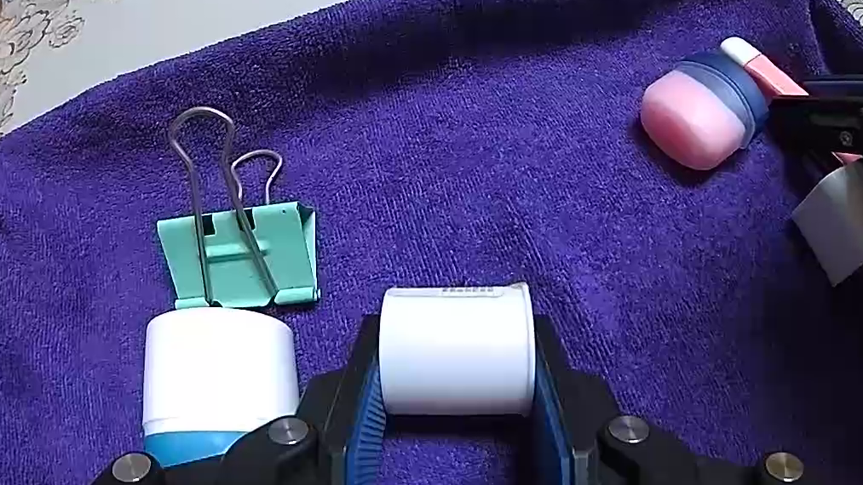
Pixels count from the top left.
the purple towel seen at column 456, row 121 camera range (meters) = 0.162
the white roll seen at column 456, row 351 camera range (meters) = 0.097
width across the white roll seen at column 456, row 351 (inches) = 1.2
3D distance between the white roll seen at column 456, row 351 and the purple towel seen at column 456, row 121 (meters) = 0.085
